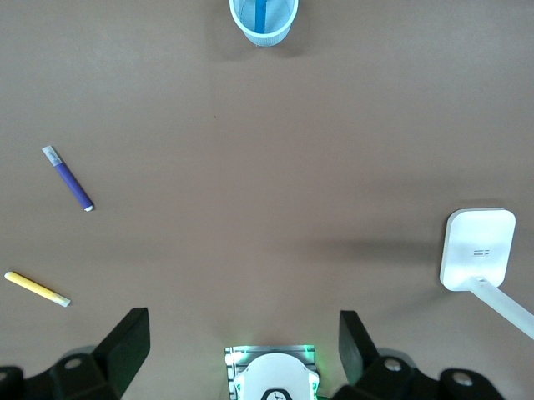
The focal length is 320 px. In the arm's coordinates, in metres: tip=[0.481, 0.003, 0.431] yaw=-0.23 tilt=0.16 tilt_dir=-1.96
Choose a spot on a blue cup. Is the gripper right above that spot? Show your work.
Blue cup: pixel (284, 29)
Spot straight below the gripper: (266, 169)
Error right in the image ≈ 0.030 m
Error up in the image ≈ 0.207 m
Image right, in the arm's axes = (cos(yaw), sin(yaw)) = (cos(-0.23), sin(-0.23)) = (0.974, -0.228)
Image up, in the arm's axes = (-sin(yaw), cos(yaw)) = (0.228, 0.974)
Move = error right × image right + error up × image up = 0.030 × (0.974, -0.228) + 0.207 × (0.228, 0.974) = (0.076, 0.195) m
New position = tip + move = (0.481, 0.003) + (0.076, 0.195) = (0.557, 0.198) m
Length of the move = √(0.076² + 0.195²) = 0.209 m
Lined up (within 0.02 m)? 0.209 ≥ 0.02, so no
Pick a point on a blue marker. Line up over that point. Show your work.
Blue marker: pixel (261, 12)
Spot straight below the gripper: (266, 169)
Error right in the image ≈ -0.001 m
Error up in the image ≈ 0.238 m
Image right, in the arm's axes = (cos(yaw), sin(yaw)) = (cos(-0.23), sin(-0.23)) = (0.974, -0.228)
Image up, in the arm's axes = (-sin(yaw), cos(yaw)) = (0.228, 0.974)
Move = error right × image right + error up × image up = -0.001 × (0.974, -0.228) + 0.238 × (0.228, 0.974) = (0.053, 0.232) m
New position = tip + move = (0.481, 0.003) + (0.053, 0.232) = (0.534, 0.235) m
Length of the move = √(0.053² + 0.232²) = 0.238 m
Already lined up (within 0.02 m)? 0.238 ≥ 0.02, so no
